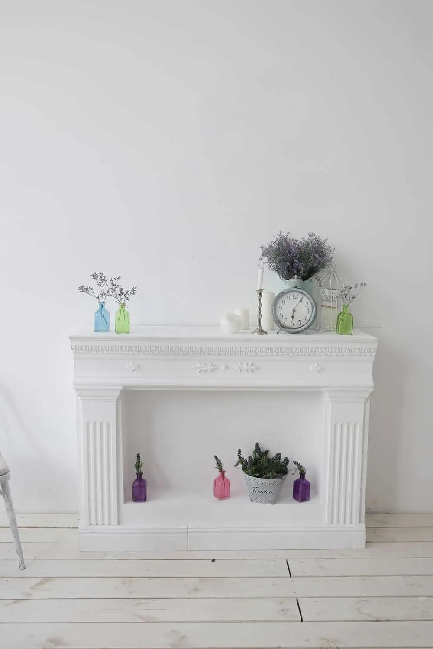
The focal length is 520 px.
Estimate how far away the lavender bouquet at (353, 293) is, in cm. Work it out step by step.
Endpoints: (364, 282), (343, 305)
Actual size ≈ 14.3 cm
Apparent size = √((364 - 343)² + (305 - 282)²) = 31 px
Depth = focal length × actual size / apparent size = 520 × 14.3 / 31 = 239.9 cm
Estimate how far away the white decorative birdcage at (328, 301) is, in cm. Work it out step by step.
Endpoints: (332, 262), (331, 332)
Actual size ≈ 31.2 cm
Apparent size = √((332 - 331)² + (332 - 262)²) = 70 px
Depth = focal length × actual size / apparent size = 520 × 31.2 / 70 = 231.8 cm
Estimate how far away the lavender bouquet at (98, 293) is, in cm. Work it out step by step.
Endpoints: (82, 284), (104, 303)
Actual size ≈ 13.5 cm
Apparent size = √((104 - 82)² + (303 - 284)²) = 29 px
Depth = focal length × actual size / apparent size = 520 × 13.5 / 29 = 242.1 cm
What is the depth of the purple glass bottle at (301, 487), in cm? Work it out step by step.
Endpoints: (301, 475), (301, 503)
Actual size ≈ 12.4 cm
Apparent size = 503 - 475 = 28 px
Depth = focal length × actual size / apparent size = 520 × 12.4 / 28 = 230.3 cm
